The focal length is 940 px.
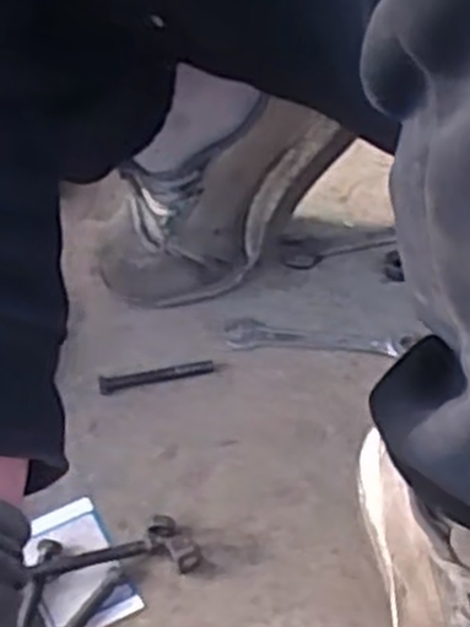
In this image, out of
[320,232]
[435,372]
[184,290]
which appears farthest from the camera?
[320,232]

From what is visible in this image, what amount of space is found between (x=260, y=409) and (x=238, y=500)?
0.078 meters

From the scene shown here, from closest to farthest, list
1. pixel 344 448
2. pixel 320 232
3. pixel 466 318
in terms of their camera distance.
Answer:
pixel 466 318, pixel 344 448, pixel 320 232

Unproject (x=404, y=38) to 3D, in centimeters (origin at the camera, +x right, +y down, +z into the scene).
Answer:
(3.9, -6.3, 22.0)

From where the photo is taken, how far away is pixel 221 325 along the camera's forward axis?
73.4 cm

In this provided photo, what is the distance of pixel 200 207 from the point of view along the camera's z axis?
678 millimetres

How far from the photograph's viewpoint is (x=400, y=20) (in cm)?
21.7

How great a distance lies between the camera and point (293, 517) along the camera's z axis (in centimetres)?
60.7

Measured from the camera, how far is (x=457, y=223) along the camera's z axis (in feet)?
0.808

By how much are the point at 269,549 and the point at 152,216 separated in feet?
0.821

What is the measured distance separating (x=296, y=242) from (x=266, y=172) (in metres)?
0.093

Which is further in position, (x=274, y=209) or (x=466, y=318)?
(x=274, y=209)

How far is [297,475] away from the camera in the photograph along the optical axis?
628 millimetres

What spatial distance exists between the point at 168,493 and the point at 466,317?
385 mm

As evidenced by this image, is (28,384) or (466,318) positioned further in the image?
(28,384)

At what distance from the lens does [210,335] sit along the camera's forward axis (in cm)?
73.2

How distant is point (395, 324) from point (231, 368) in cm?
13.3

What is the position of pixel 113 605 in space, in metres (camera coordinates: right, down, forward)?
(-0.074, 0.179, 0.569)

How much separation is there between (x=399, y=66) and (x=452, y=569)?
29.7 cm

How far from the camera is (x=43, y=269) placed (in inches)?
14.40

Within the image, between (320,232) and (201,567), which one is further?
(320,232)

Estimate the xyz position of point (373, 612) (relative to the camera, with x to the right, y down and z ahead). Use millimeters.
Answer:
(84, 183, 555)

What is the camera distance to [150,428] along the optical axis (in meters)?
0.660
